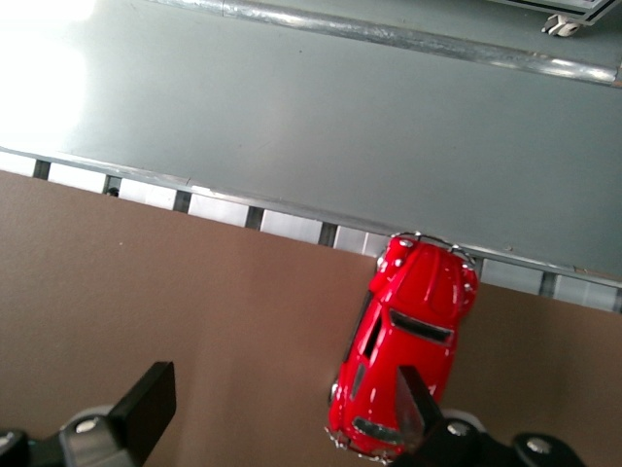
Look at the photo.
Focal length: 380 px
How far is the red beetle toy beyond where the jaws currently end, along the gripper axis? (in inches)
0.4 inches
Which way should I jog the tool to line it up with the red beetle toy, left or right?
Right
how about the red beetle toy, up or down from the gripper's centerline in the gripper cam?
Up
